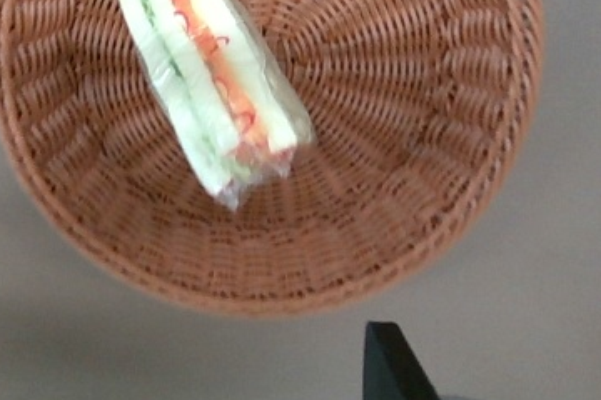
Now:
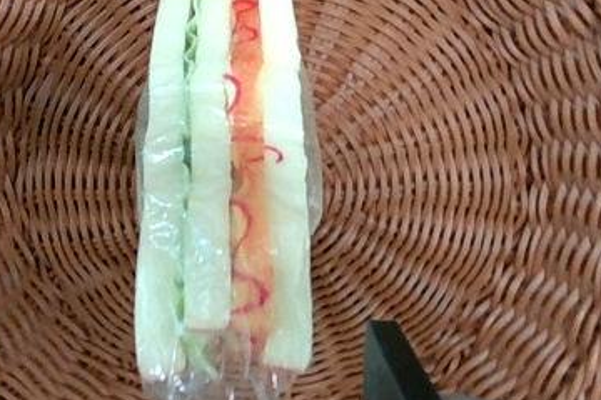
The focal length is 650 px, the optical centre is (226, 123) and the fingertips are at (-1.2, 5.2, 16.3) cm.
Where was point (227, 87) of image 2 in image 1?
[179, 18]
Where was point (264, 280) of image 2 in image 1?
[248, 109]
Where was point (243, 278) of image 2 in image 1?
[237, 115]
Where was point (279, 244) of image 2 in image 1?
[246, 85]
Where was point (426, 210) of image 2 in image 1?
[375, 54]
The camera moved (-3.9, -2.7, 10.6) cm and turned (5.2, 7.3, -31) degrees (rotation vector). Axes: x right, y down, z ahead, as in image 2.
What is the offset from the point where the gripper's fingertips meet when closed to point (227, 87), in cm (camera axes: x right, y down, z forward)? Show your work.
Same point in image 1: (179, 18)
Lens distortion: small
With the camera's turn undone = (179, 18) rotated by (-5.2, -7.3, 31) degrees = (145, 43)
Shift in x = 145 − 227 = -82 px
Pixels from centre = 145 − 226 = -81 px
Depth = (focal length × move right − pixels from centre × move ahead) ÷ shift = (650 × (-3.9) − (-81) × 10.6) ÷ (-82) = (-2535 − (-858.6)) ÷ (-82) = -1676.4 ÷ (-82) = 20.4 cm
Right of the camera = (x − centre x) × depth ÷ focal length = (227 − 226) × 20.4 ÷ 650 = 0.0 cm
Down from the camera = (y − centre y) × depth ÷ focal length = (87 − 123) × 20.4 ÷ 650 = -1.1 cm
From the fingertips = (right, down, depth) − fingertips = (0.0, -1.1, 20.4) − (-1.2, 5.2, 16.3) = (1.2, -6.3, 4.1) cm
Between the fingers? no
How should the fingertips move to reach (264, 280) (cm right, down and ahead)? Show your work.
Same point in image 1: (248, 109)
Lens distortion: small
With the camera's turn undone = (248, 109) rotated by (-5.2, -7.3, 31) degrees = (157, 157)
Shift in y = 157 − 280 = -123 px
Pixels from centre = 157 − 123 = 34 px
Depth = (focal length × move down − pixels from centre × move ahead) ÷ shift = (650 × (-2.7) − 34 × 10.6) ÷ (-123) = (-1755 − 360.4) ÷ (-123) = -2115.4 ÷ (-123) = 17.2 cm
Right of the camera = (x − centre x) × depth ÷ focal length = (264 − 226) × 17.2 ÷ 650 = 1.0 cm
Down from the camera = (y − centre y) × depth ÷ focal length = (280 − 123) × 17.2 ÷ 650 = 4.2 cm
From the fingertips = (right, down, depth) − fingertips = (1.0, 4.2, 17.2) − (-1.2, 5.2, 16.3) = (2.2, -1.0, 0.9) cm
Between the fingers? maybe
